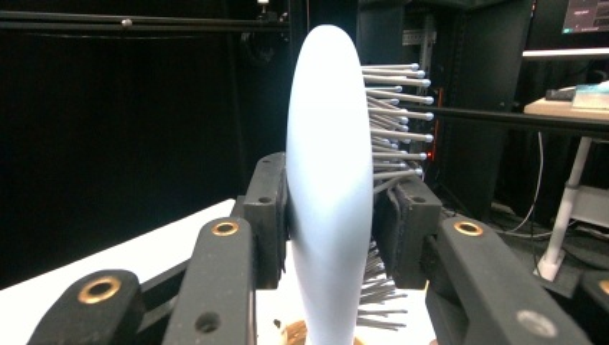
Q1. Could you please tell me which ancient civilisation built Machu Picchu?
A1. Machu Picchu was built by the Inca.

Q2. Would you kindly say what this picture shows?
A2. It shows a pale blue hairbrush held between the dark fingers of a gripper above a white surface.

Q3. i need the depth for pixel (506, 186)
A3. Roughly 66.5 inches.

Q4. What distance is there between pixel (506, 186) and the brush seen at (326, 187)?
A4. Roughly 77.1 inches.

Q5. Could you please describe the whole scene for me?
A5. A dark robotic gripper is holding a pale blue hairbrush upright, with its grey bristles pointing to the right. Below it is a white surface, and a black backdrop fills much of the background. On the right there is some dark framework, a cable and part of a desk with items on it.

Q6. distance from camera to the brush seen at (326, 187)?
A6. Roughly 2.8 inches.

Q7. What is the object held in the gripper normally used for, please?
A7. Brushing hair.

